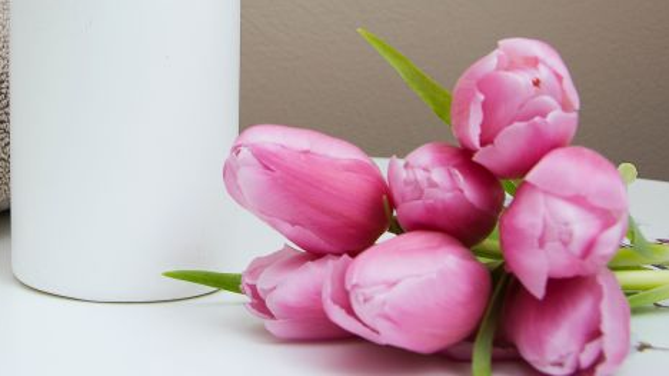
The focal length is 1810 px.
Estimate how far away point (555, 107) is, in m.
0.469
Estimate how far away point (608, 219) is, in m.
0.455
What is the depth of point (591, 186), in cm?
45.5
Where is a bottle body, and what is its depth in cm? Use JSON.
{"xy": [122, 57], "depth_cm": 54.0}
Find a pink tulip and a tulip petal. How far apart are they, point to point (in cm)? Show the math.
Pink tulip: at (409, 292), depth ≈ 46.1 cm
Tulip petal: at (309, 188), depth ≈ 49.6 cm
Gap across the image ≈ 3.2 cm
Depth gap = 49.6 - 46.1 = 3.5 cm
Distance = √(gap across the image² + depth gap²) = √(3.2² + 3.5²) = 4.7 cm
